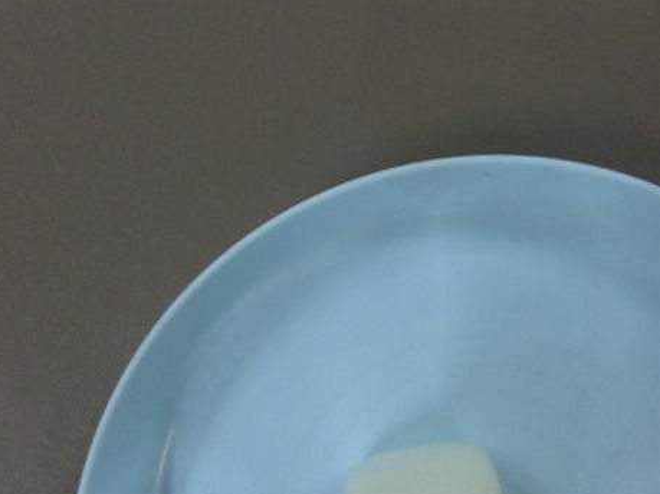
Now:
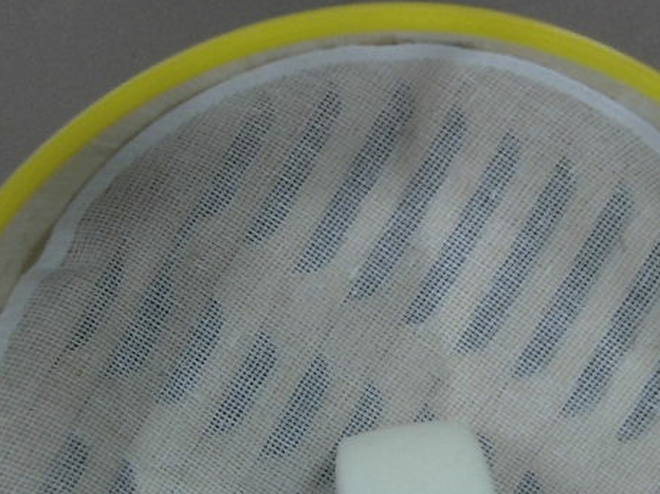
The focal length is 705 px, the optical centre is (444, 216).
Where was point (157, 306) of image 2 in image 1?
out of view
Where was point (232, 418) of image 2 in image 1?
out of view
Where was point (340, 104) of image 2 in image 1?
out of view
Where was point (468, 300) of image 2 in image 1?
out of view
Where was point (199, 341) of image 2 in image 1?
out of view
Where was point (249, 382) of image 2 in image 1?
out of view
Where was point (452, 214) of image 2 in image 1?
out of view
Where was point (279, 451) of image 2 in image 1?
out of view
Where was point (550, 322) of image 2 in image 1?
out of view
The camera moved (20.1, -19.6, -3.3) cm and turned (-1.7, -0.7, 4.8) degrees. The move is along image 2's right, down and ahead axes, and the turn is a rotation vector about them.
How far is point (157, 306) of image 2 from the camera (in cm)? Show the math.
Match in image 1: out of view, so can't triangulate
Estimated depth ≈ 18.3 cm
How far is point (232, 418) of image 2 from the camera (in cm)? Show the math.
Match in image 1: out of view, so can't triangulate
Estimated depth ≈ 18.3 cm
